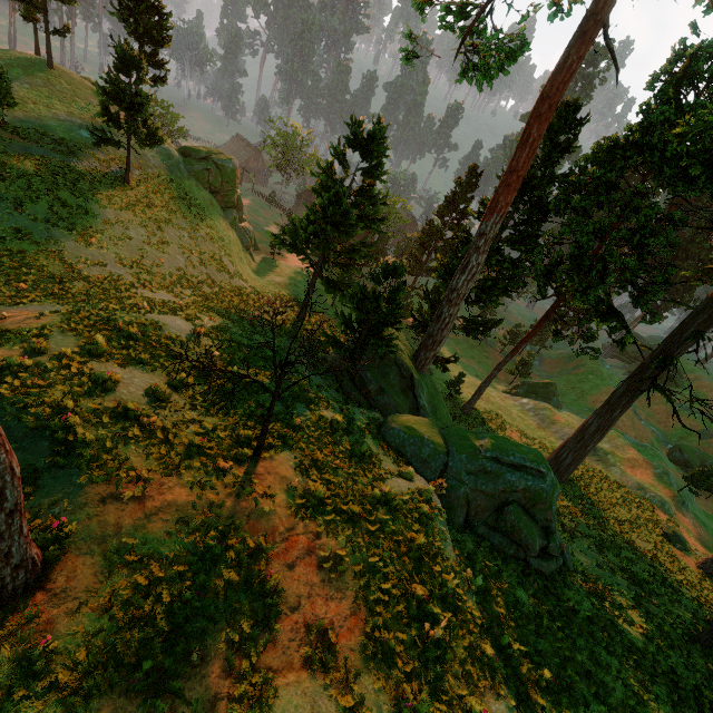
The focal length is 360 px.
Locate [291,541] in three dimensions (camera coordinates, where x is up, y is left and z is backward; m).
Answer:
(-4.37, 1.54, -8.40)

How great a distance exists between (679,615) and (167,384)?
2476cm

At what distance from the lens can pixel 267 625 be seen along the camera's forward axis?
22.9ft

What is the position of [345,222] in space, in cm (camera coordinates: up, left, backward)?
(971, 77, -2578)

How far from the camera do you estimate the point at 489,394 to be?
139 ft

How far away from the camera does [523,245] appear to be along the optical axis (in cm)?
2703

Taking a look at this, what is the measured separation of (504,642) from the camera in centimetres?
1004

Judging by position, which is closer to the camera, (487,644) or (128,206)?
(487,644)

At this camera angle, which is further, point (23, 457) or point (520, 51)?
point (520, 51)

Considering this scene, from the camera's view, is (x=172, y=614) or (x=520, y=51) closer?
(x=172, y=614)

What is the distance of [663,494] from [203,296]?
1614 inches

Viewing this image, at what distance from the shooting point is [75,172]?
24.7 metres

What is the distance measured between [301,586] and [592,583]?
52.0 feet

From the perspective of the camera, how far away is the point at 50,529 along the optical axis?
21.7 feet

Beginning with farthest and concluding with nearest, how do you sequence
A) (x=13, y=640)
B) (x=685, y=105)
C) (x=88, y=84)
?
1. (x=88, y=84)
2. (x=685, y=105)
3. (x=13, y=640)

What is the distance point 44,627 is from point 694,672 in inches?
833

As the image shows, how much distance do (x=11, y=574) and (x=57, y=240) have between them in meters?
20.5

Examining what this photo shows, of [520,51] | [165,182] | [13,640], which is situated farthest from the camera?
[165,182]

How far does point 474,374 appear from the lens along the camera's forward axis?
4956 centimetres

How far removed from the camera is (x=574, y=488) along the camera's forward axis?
28.7m

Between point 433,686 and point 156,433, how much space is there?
28.3ft

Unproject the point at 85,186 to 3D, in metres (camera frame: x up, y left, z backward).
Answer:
(11.54, 18.43, -24.22)

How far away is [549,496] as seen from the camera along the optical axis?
15.2 m
